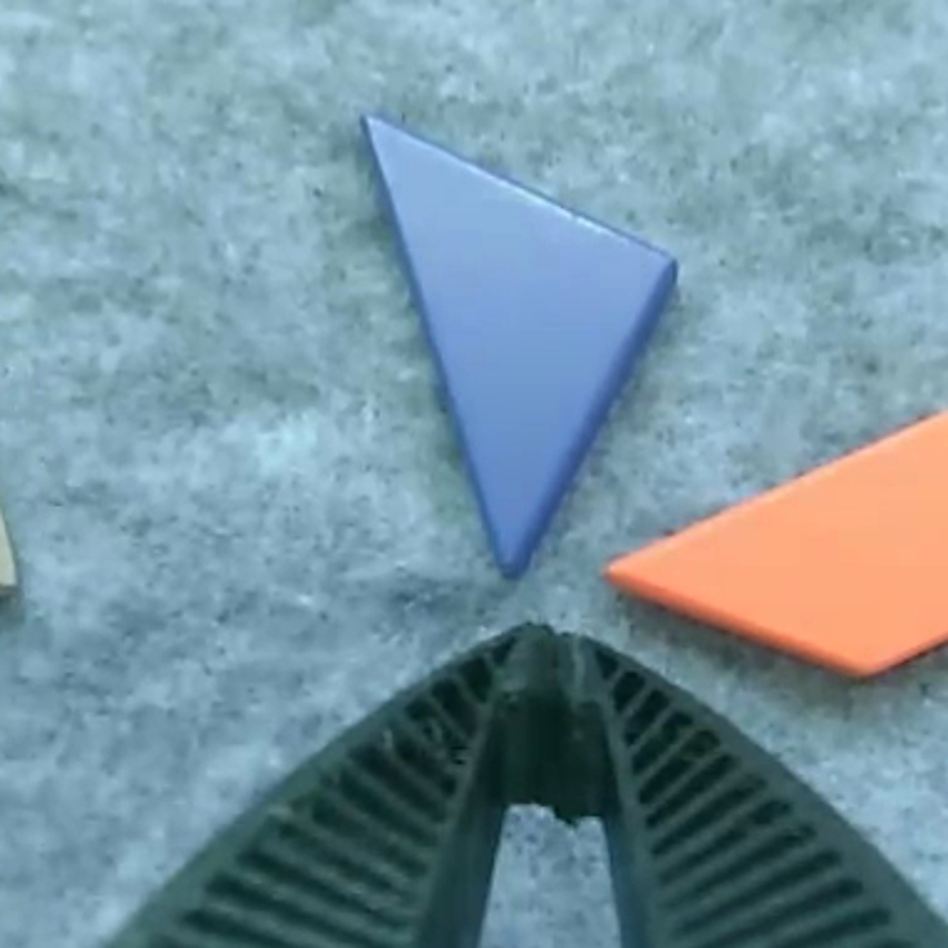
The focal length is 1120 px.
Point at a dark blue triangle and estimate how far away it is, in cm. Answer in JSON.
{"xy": [522, 326], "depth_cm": 14.3}
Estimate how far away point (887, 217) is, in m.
0.153
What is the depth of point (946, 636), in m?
0.132
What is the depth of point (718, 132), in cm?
15.6
